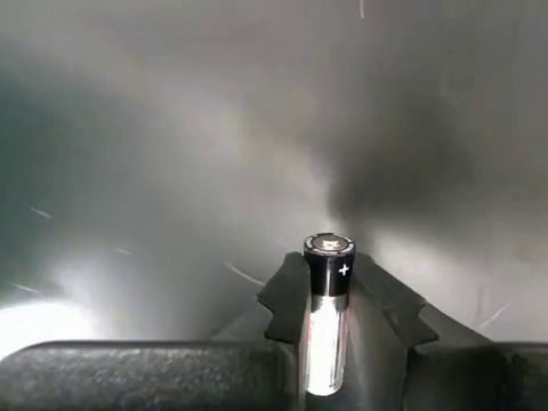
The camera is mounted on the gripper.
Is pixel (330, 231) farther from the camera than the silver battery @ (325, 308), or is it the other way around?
pixel (330, 231)
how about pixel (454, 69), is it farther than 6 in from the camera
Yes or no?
No.
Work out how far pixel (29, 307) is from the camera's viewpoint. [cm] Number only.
21.9
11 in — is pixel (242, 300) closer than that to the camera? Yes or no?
Yes.
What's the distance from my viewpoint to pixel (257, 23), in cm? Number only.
13.6
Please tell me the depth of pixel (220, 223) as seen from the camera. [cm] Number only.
16.0
